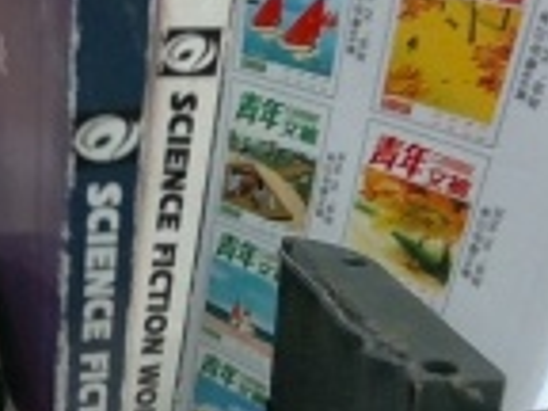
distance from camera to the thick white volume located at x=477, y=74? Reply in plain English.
It's roughly 16.2 cm from the lens.
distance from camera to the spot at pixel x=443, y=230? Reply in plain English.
It's roughly 17.5 cm from the lens.
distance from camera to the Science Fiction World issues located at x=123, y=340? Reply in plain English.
It's roughly 8.3 cm from the lens.
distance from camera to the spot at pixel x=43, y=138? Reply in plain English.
It's roughly 7.5 cm from the lens.
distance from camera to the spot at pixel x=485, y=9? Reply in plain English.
It's roughly 15.8 cm from the lens.
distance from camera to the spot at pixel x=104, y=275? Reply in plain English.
It's roughly 7.9 cm from the lens.
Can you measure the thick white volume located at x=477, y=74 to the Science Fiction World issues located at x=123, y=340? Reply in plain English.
Roughly 10.1 cm in a straight line.
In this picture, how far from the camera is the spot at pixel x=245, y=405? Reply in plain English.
Estimated at 22.1 cm.
